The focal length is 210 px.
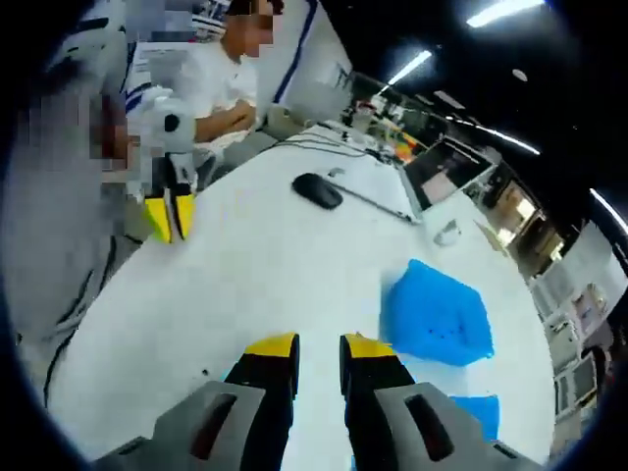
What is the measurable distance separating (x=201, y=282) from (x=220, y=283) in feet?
0.069

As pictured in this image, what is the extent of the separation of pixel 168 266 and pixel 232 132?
687 millimetres

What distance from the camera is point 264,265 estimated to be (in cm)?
23.9

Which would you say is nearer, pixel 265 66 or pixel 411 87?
pixel 265 66

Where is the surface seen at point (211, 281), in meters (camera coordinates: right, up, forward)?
(-0.115, -0.047, 0.198)

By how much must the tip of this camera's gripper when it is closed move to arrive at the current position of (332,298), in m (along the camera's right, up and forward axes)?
(0.004, -0.017, 0.111)

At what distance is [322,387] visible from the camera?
158mm

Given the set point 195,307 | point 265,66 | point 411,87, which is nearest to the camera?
point 195,307

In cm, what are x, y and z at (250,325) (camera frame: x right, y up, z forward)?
(-6.6, -8.5, 18.1)

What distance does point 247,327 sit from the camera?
179mm

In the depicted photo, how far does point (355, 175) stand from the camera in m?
0.527

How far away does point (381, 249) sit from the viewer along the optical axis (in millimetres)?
343

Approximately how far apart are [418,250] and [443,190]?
0.165 metres

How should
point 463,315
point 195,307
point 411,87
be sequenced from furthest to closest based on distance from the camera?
point 411,87 > point 463,315 > point 195,307

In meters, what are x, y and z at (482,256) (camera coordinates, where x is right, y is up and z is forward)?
(0.540, -0.063, 0.528)

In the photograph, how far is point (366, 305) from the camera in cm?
24.7

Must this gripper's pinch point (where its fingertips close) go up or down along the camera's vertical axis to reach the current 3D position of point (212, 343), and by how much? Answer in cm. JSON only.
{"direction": "down", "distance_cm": 4.1}

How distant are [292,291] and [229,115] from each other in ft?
2.349

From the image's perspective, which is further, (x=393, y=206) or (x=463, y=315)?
(x=393, y=206)

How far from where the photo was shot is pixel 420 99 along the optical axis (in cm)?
382.5

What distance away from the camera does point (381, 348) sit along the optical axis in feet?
0.287

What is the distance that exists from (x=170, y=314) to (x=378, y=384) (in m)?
0.190

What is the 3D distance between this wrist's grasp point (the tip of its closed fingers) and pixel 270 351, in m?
0.055

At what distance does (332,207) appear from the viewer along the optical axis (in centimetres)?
36.7

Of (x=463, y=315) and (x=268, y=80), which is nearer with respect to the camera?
(x=463, y=315)

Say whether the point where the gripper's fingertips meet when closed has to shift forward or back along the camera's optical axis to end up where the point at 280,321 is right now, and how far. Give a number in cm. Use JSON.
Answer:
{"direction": "forward", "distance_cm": 6.8}

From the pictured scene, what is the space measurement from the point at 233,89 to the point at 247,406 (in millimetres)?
824
